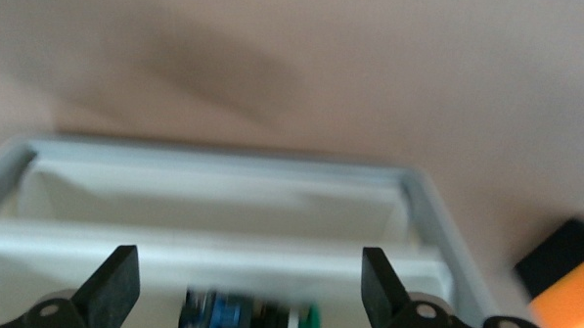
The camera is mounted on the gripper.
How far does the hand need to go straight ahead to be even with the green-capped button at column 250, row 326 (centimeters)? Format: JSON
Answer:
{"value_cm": 2.9}
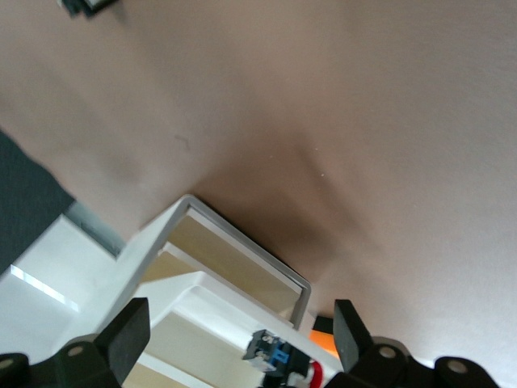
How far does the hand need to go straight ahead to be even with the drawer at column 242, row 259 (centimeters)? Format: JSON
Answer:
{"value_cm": 36.3}
